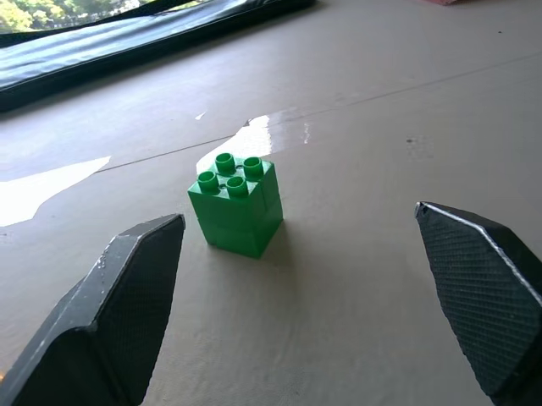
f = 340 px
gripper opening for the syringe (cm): Syringe not found.
